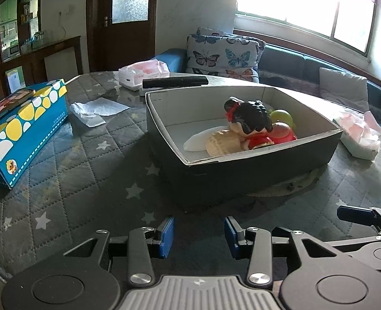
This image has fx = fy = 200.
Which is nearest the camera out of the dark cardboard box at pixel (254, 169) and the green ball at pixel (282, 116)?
The dark cardboard box, by the look of it.

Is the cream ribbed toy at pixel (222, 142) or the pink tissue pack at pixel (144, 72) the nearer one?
The cream ribbed toy.

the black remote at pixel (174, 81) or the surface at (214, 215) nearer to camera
Going with the surface at (214, 215).

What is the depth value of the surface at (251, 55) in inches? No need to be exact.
Roughly 59 in.

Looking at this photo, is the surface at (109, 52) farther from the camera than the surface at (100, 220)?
yes

